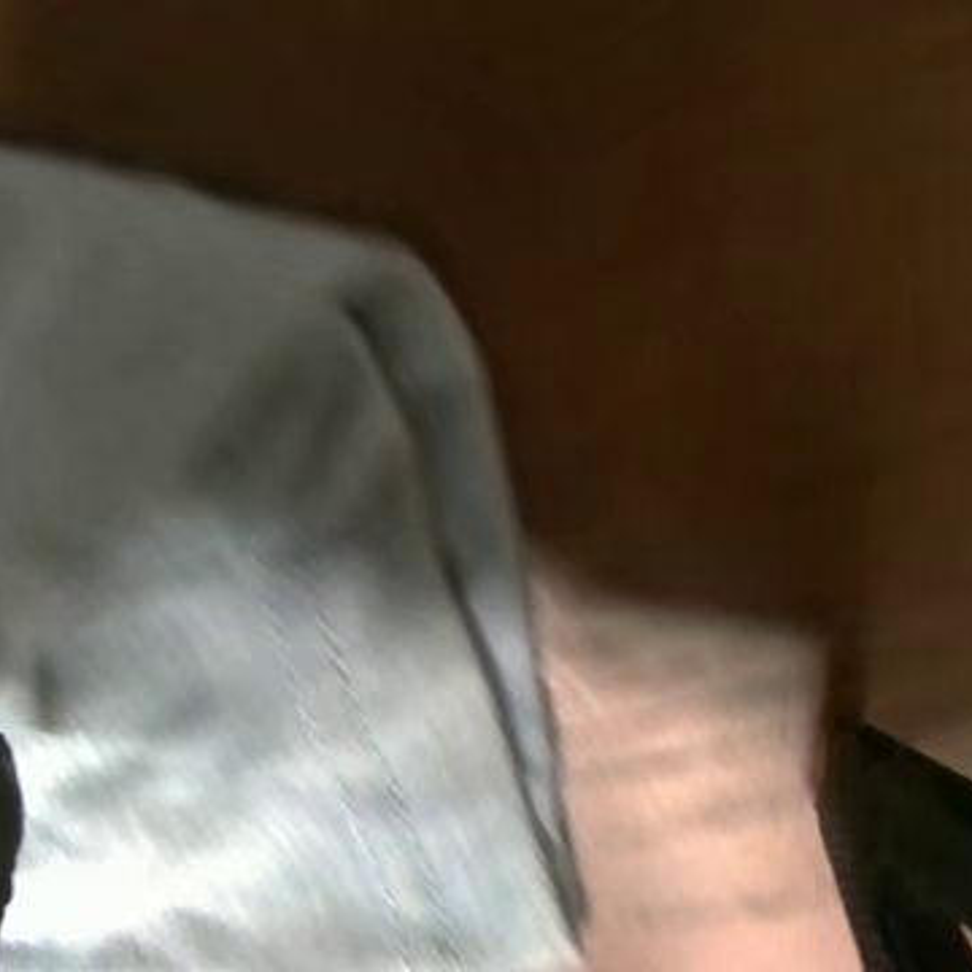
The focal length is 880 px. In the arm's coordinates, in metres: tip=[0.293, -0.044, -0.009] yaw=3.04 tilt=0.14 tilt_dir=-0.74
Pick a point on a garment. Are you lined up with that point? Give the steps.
Garment: at (31, 457)
Where the gripper would land: (421, 763)
Gap right in the image ≈ -0.043 m
Gap up in the image ≈ 0.036 m
Image right, in the arm's axes = (cos(yaw), sin(yaw)) = (cos(3.04), sin(3.04)) = (-0.995, 0.101)
Image up, in the arm's axes = (-sin(yaw), cos(yaw)) = (-0.101, -0.995)
Move = gap right × image right + gap up × image up = -0.043 × (-0.995, 0.101) + 0.036 × (-0.101, -0.995) = (0.039, -0.040) m
Target = tip + move = (0.293, -0.044) + (0.039, -0.040) = (0.332, -0.084) m
Length of the move = √(0.039² + (-0.040)²) = 0.056 m
Lined up (within 0.02 m)? 0.056 ≥ 0.02, so no
